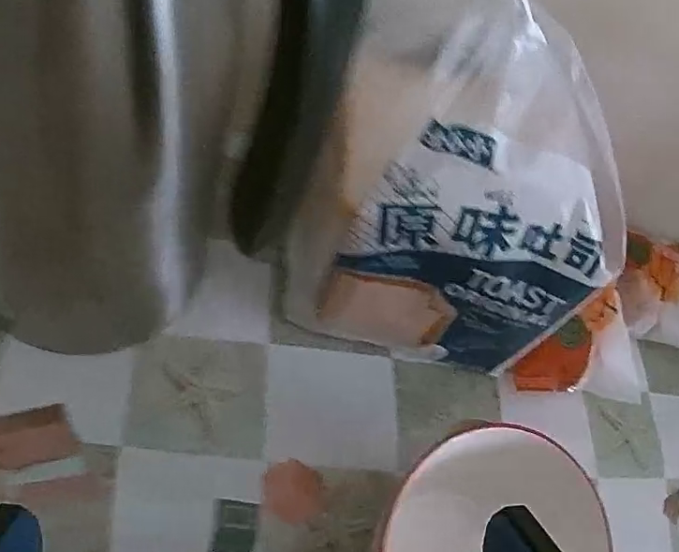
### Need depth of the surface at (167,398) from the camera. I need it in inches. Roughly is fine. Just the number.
10

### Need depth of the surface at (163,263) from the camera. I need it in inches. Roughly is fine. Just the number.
9

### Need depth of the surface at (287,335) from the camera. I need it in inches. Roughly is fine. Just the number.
11

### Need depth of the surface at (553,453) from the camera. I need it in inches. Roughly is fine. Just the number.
9

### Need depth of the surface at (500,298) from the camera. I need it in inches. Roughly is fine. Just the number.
9

